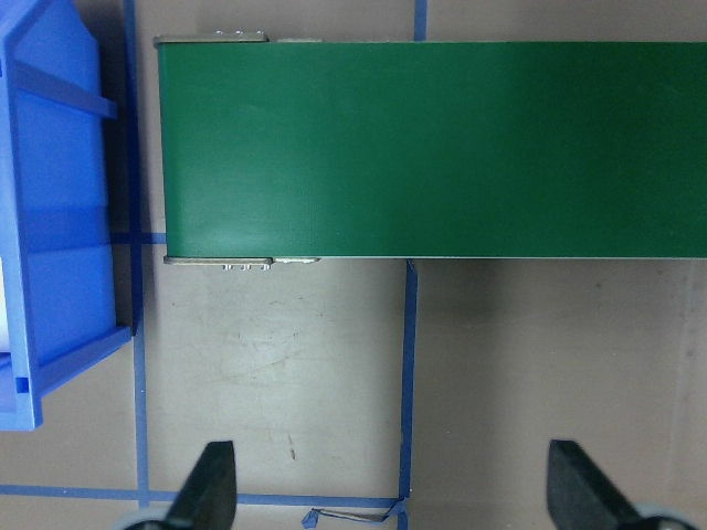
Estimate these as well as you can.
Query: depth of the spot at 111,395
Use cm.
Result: Close to 46.1 cm.
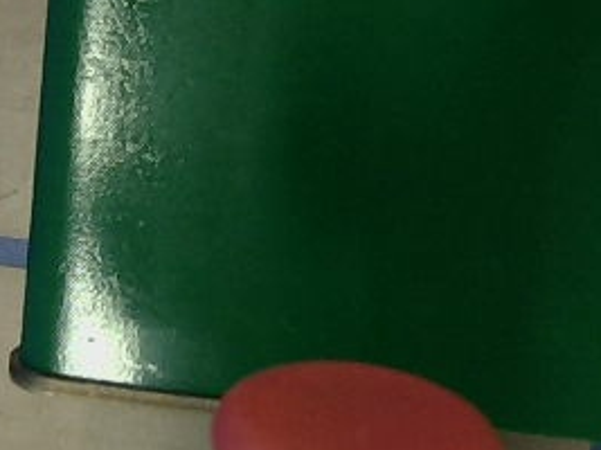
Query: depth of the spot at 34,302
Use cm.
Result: Close to 27.9 cm.
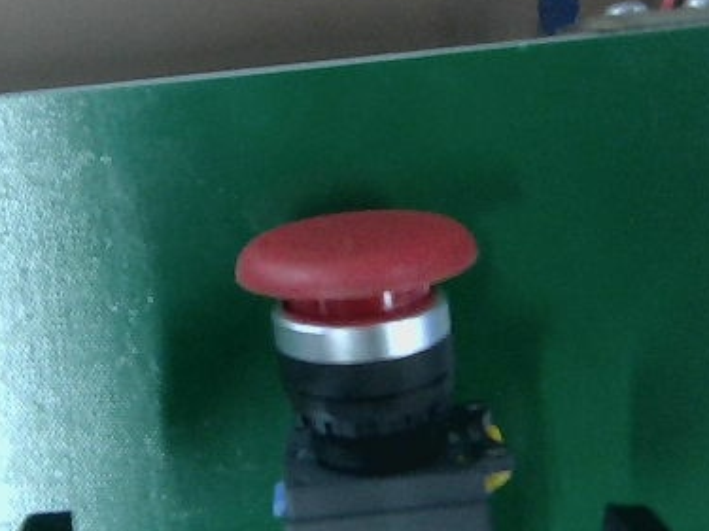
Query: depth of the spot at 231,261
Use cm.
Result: Close to 16.6 cm.
